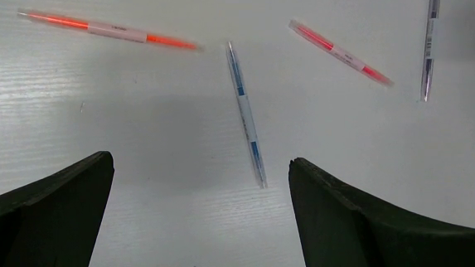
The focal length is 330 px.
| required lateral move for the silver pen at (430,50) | right |
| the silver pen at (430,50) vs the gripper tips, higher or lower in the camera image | higher |
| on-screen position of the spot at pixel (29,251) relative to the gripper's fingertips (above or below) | below |
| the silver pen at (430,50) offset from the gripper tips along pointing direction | 25 centimeters |
